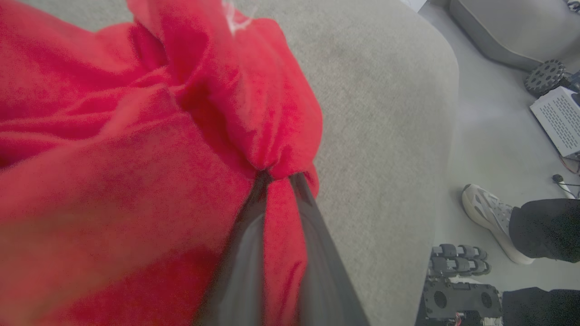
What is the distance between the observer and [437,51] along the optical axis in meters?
0.28

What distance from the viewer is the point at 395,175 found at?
0.553ft

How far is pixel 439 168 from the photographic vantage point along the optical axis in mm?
188

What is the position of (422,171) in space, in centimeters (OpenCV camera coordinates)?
(11.0, 1.3, 18.1)

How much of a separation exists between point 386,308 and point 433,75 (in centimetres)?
24.9

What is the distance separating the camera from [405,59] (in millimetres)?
248

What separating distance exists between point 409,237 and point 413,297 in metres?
0.04

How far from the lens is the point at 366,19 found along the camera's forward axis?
0.26 meters

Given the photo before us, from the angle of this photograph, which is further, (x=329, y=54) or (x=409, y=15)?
(x=409, y=15)

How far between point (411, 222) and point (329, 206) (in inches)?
2.68

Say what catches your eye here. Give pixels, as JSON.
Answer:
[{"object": "garment", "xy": [136, 157]}]

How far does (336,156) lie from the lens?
153 millimetres

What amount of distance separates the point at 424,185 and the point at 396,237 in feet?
0.19

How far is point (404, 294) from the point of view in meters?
0.13

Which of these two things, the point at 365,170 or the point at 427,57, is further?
the point at 427,57

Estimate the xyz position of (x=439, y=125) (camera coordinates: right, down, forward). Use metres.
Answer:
(0.149, -0.030, 0.216)

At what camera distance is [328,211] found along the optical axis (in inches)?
5.23

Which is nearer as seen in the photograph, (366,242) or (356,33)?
(366,242)
